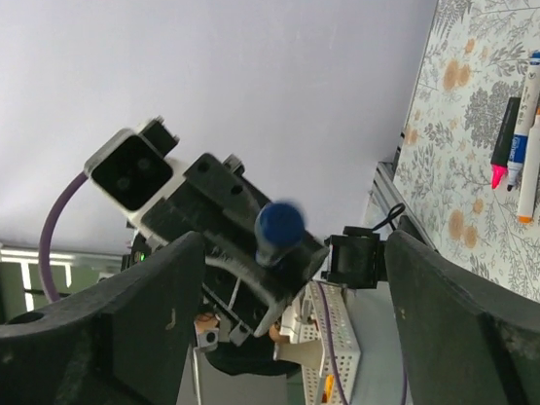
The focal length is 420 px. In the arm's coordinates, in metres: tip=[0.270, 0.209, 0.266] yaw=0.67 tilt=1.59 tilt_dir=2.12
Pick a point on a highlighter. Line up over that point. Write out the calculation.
Highlighter: at (509, 121)
Going straight down, the gripper lands: right of the image
Gap right in the image: about -0.097 m
Gap up in the image: about 0.270 m
Image right, in the arm's axes = (cos(yaw), sin(yaw)) = (cos(0.67), sin(0.67)) = (0.784, 0.621)
Image up, in the arm's axes = (-sin(yaw), cos(yaw)) = (-0.621, 0.784)
Move = gap right * image right + gap up * image up = -0.097 * (0.784, 0.621) + 0.270 * (-0.621, 0.784) = (-0.244, 0.151) m
New position = tip + move = (0.270, 0.209) + (-0.244, 0.151) = (0.026, 0.360) m
Distance to move = sqrt((-0.244)^2 + 0.151^2) = 0.287 m
Lined up to begin with (within 0.02 m)? 0.287 >= 0.02, so no
